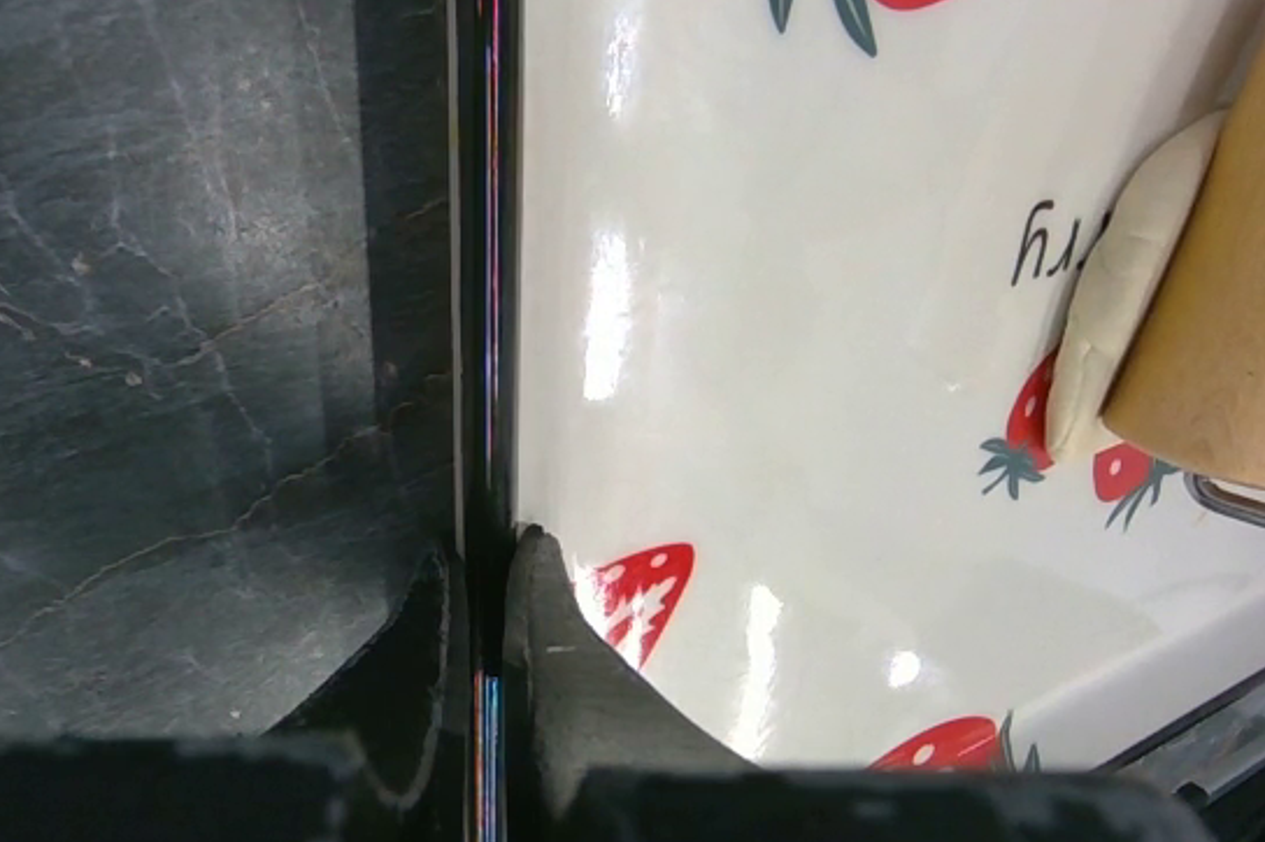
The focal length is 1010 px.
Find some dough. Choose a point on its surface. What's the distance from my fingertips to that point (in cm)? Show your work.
Where the fingertips would meet: pixel (491, 559), depth ≈ 14.9 cm
Dough: pixel (1131, 257), depth ≈ 20.0 cm
Forward = object depth - fingertip depth = 20.0 - 14.9 = 5.1 cm
Right of the fingertips ≈ 12.7 cm
Down from the fingertips ≈ -5.4 cm
Total distance = sqrt(forward^2 + right^2 + down^2) = sqrt(5.1^2 + 12.7^2 + (-5.4)^2) = 14.7 cm
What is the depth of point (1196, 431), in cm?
20.1
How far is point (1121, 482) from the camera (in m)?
0.25
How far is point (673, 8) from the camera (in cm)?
13.0
